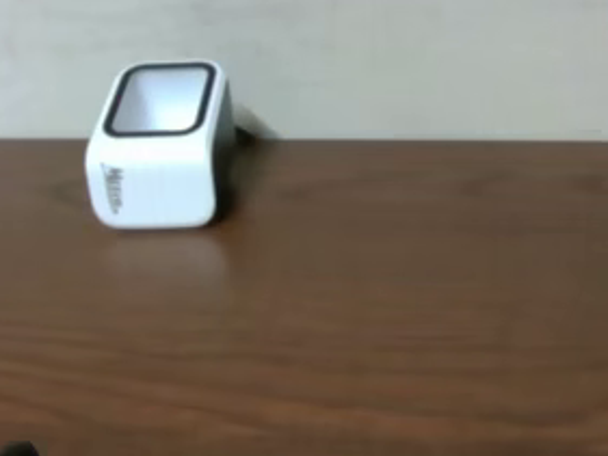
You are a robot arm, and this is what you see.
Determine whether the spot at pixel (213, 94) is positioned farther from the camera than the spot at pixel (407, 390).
yep

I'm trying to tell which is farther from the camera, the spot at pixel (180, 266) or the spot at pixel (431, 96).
the spot at pixel (431, 96)

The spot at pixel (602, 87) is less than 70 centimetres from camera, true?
yep

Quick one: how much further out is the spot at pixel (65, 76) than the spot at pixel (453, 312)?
26.3 centimetres

